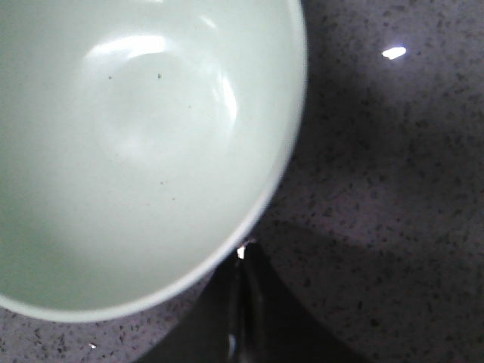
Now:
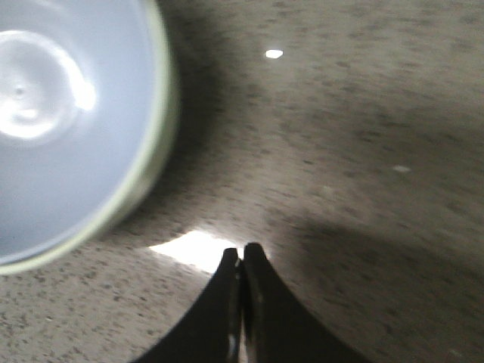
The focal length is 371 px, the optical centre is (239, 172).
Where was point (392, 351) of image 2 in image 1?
out of view
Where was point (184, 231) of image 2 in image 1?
hidden
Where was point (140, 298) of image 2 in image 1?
hidden
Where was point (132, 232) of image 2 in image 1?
hidden
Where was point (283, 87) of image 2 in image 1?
[407, 94]
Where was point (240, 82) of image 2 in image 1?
[349, 83]
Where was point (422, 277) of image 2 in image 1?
out of view
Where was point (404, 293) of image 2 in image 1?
out of view
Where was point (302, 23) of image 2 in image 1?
[437, 14]
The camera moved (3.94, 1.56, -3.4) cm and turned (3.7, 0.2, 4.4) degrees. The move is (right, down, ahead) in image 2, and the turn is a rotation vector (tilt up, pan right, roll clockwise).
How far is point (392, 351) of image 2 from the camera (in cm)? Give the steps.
In image 1: out of view, so can't triangulate
Depth by eye ≈ 15.4 cm
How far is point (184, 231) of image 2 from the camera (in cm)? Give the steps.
In image 1: hidden, so can't triangulate
Depth by eye ≈ 18.1 cm
